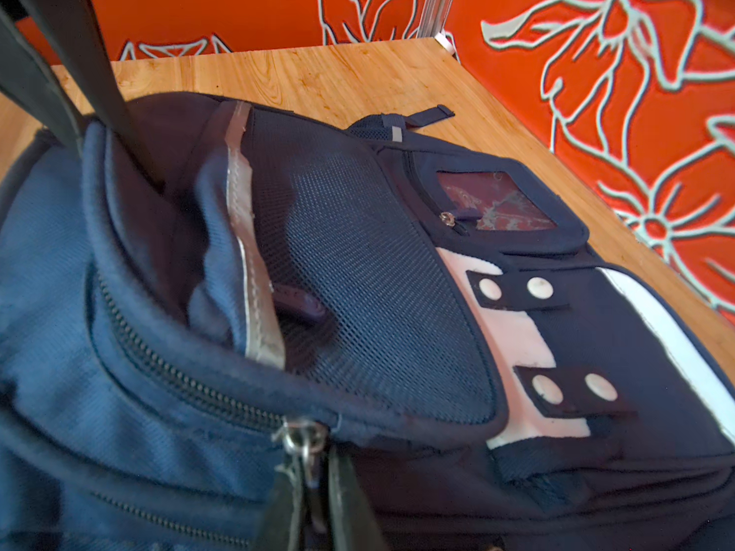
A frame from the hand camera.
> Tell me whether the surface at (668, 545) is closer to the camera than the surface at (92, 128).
no
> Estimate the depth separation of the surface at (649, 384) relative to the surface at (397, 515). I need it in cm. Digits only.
10.3
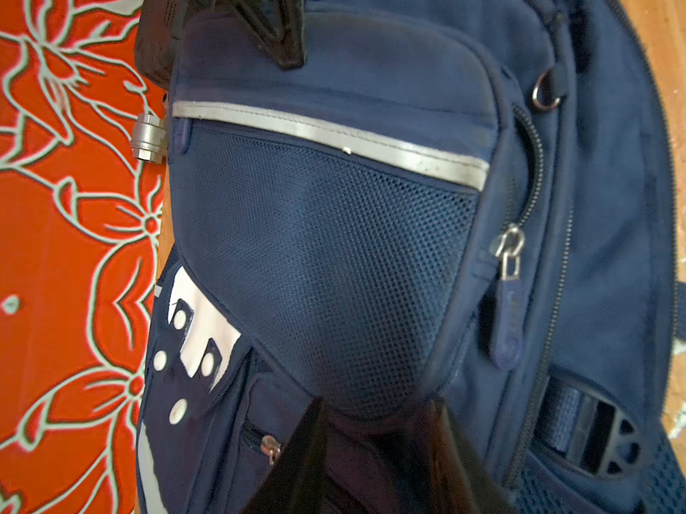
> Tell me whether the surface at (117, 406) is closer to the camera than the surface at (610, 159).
no
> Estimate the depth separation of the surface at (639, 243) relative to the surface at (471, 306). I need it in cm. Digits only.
2.4
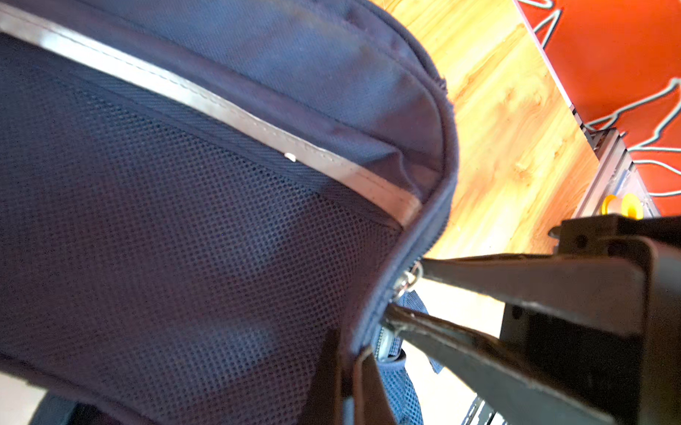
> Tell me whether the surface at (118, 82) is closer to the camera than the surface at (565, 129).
yes
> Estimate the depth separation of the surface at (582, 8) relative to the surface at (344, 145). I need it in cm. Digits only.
27.4
